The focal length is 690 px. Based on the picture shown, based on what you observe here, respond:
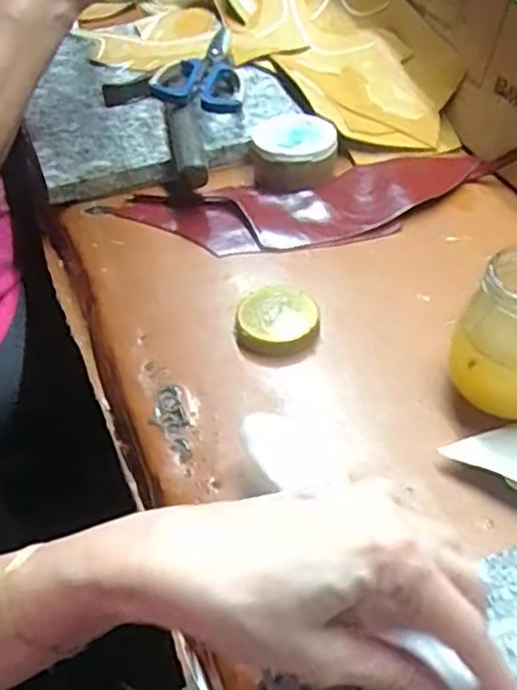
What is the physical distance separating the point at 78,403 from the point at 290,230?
0.265 m

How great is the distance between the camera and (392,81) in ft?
2.065

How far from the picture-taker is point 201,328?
0.458 metres

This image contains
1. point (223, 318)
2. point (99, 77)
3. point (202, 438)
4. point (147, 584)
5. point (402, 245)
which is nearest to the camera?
point (147, 584)

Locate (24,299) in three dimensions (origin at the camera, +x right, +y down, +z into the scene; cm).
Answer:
(-21.8, -4.3, 63.5)

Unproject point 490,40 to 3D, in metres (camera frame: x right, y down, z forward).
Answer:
(0.184, -0.240, 0.539)

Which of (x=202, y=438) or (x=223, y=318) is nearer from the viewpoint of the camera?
(x=202, y=438)

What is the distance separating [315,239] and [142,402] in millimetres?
191

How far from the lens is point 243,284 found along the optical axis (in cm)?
48.5

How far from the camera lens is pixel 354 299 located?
0.475 m

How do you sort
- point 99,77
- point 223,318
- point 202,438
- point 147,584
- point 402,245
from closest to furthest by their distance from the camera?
point 147,584
point 202,438
point 223,318
point 402,245
point 99,77

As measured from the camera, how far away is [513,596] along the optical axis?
1.028 feet

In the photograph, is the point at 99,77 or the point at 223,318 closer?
the point at 223,318

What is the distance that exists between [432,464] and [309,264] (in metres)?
0.183

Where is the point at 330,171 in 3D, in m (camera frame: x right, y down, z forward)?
(0.058, -0.141, 0.555)

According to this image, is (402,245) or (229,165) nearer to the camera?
(402,245)

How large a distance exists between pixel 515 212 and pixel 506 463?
245 mm

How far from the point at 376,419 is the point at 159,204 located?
0.874 ft

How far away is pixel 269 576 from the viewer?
0.234 metres

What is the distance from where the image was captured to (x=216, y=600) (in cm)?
22.8

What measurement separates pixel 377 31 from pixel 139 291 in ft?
1.173

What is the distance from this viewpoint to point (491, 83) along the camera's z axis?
550 mm

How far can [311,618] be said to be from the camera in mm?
233
